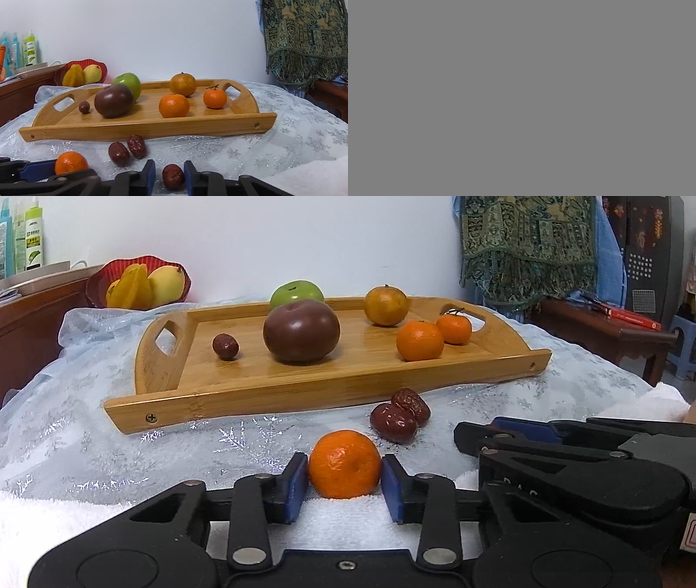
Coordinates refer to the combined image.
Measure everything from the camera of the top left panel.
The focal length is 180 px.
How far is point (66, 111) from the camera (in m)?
0.32
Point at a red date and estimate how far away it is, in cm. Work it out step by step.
Location: (173, 177)
Edge pixels: (172, 163), (174, 191)
Size in the image = sqrt((174 - 172)^2 + (191 - 163)^2) = 28 px
Real size ≈ 2.1 cm
Depth = focal length * real size / size in the image = 180 * 2.1 / 28 = 13.5 cm
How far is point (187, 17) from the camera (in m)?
0.68
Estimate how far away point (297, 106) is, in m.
0.33
